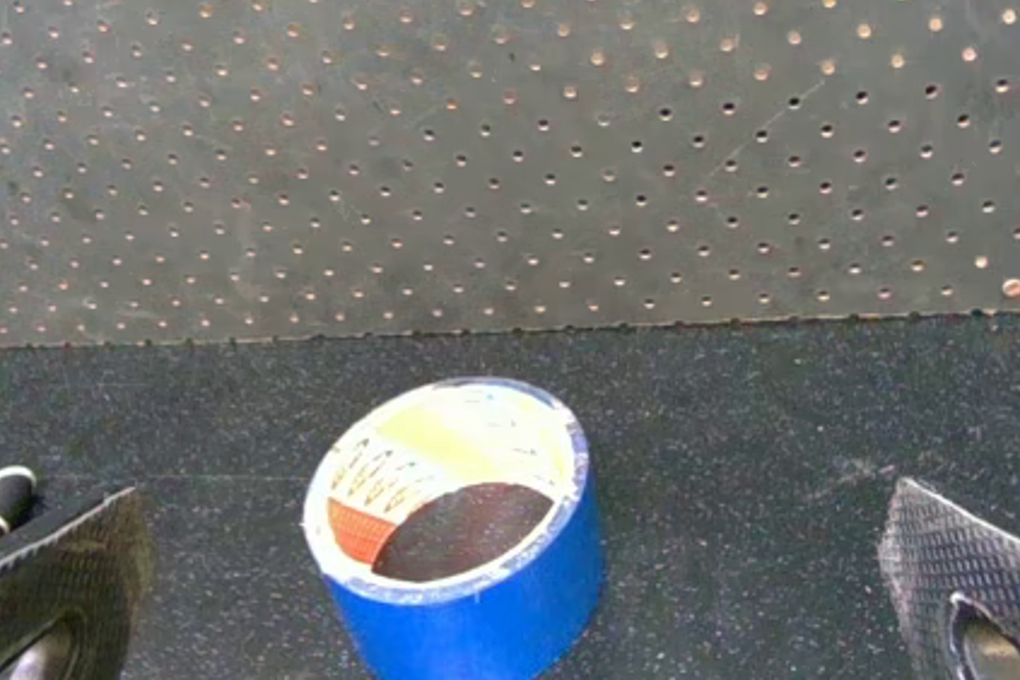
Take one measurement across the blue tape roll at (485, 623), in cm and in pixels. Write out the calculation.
True span ≈ 8.3 cm
Opposite edges: (315, 549), (597, 515)
Apparent span = sqrt((597 - 315)^2 + (549 - 515)^2) = 284 px
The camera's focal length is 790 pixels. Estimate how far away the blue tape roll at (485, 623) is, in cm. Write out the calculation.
Distance = focal length * true span / apparent span = 790 * 8.3 / 284 = 23.1 cm
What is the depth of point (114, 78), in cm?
36.2
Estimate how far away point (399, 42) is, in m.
0.331
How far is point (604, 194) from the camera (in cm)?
34.8
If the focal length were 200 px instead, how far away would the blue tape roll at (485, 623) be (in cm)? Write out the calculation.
Distance = focal length * true span / apparent span = 200 * 8.3 / 284 = 5.8 cm
